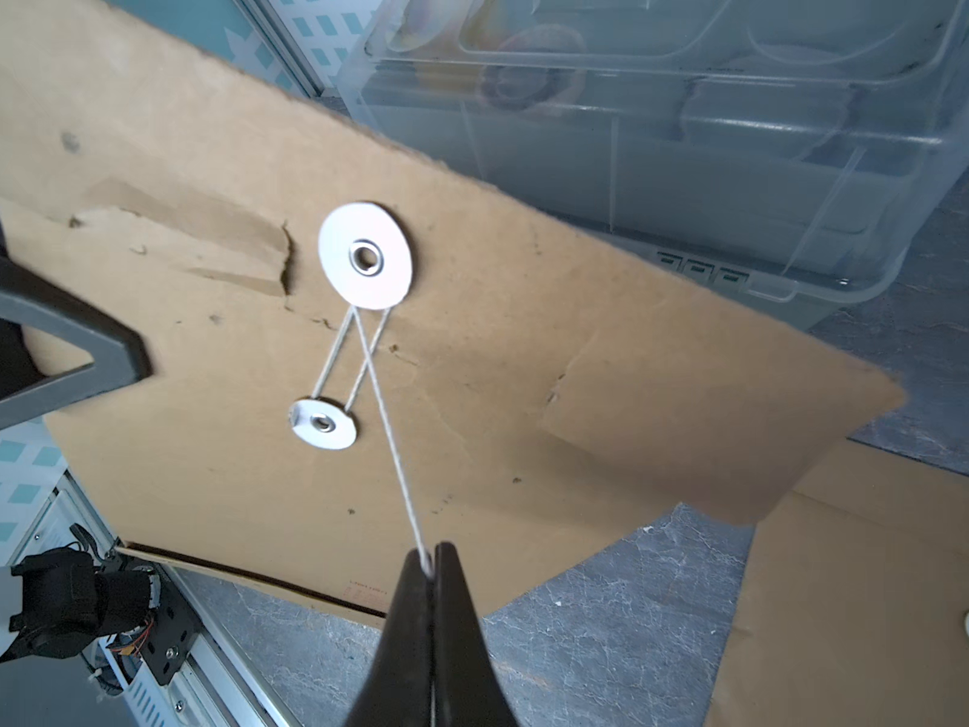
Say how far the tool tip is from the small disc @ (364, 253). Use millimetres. It measures 75 millimetres.
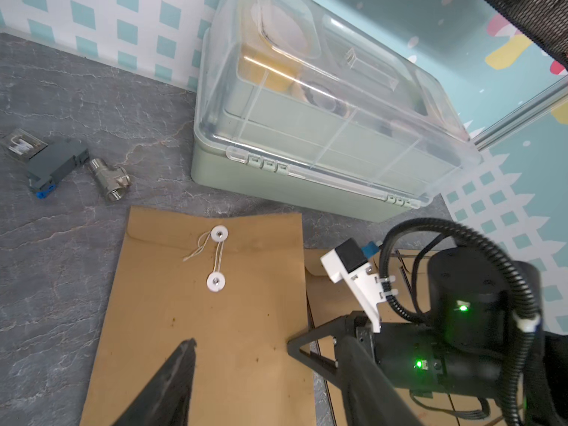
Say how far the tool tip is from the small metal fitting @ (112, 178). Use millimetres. It measures 307 millimetres.
